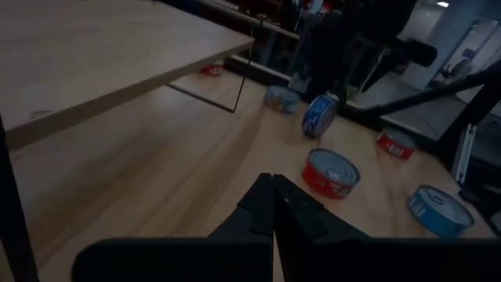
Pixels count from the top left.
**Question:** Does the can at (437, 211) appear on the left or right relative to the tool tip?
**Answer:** right

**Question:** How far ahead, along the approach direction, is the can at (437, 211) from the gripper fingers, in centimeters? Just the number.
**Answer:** 22.4

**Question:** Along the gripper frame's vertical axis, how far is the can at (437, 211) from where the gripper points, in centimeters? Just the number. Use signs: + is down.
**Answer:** 16.9

